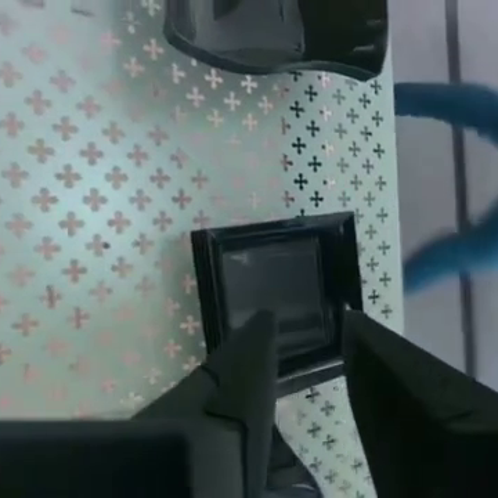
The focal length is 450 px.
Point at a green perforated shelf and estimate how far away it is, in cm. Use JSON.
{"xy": [33, 208], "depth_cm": 14.3}
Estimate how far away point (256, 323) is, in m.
0.097
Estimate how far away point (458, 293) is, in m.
1.610
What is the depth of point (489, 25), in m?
1.566
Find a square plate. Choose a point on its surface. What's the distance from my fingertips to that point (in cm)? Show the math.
Where the fingertips would meet: at (312, 331), depth ~ 10.9 cm
Square plate: at (274, 293), depth ~ 16.2 cm
Ahead = object depth - fingertip depth = 16.2 - 10.9 = 5.3 cm
Right of the fingertips ~ -0.8 cm
Down from the fingertips ~ -0.4 cm
Total distance = sqrt(ahead**2 + right**2 + down**2) = sqrt(5.3**2 + (-0.8)**2 + (-0.4)**2) = 5.4 cm
